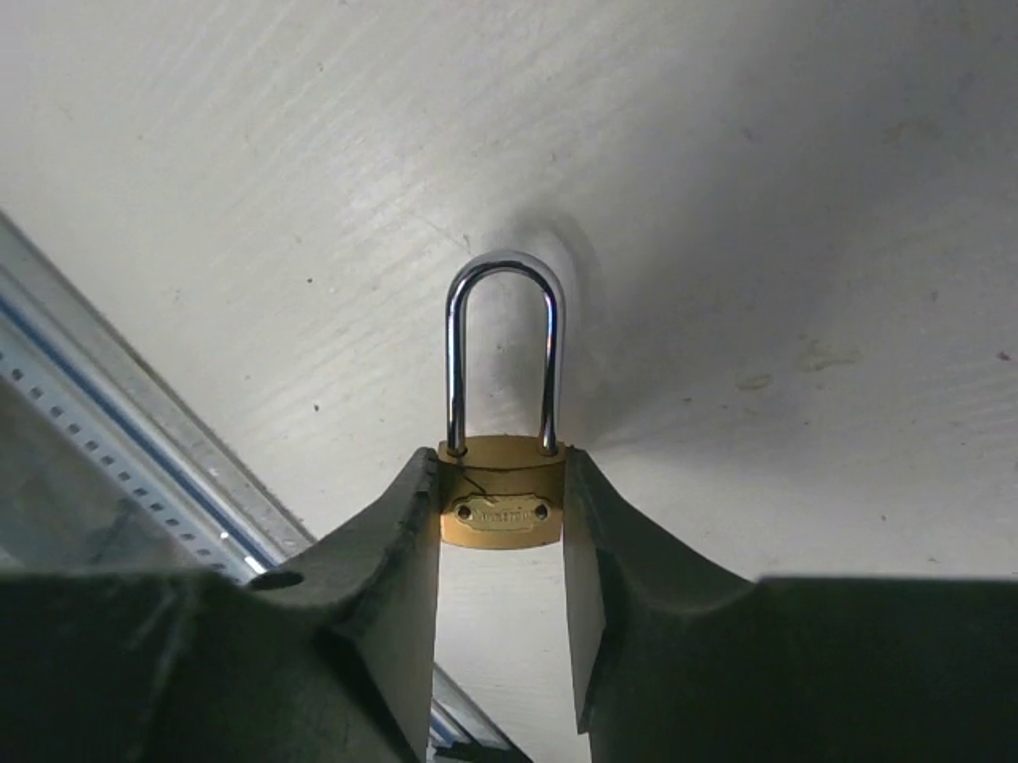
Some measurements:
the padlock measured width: 1 inch
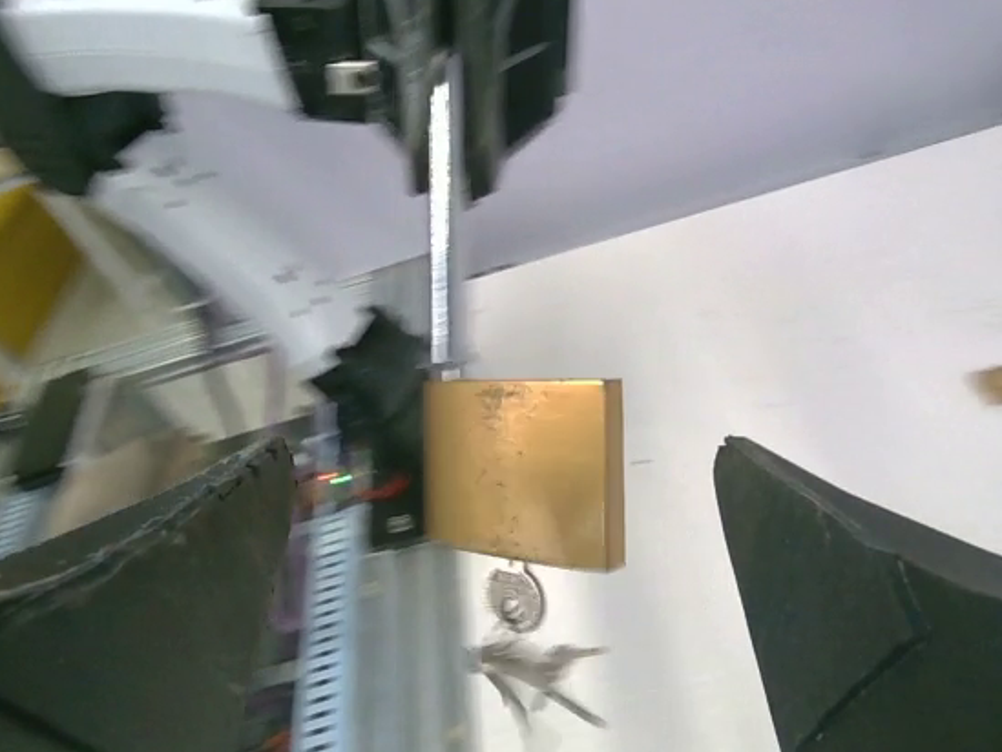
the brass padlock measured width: 2 inches
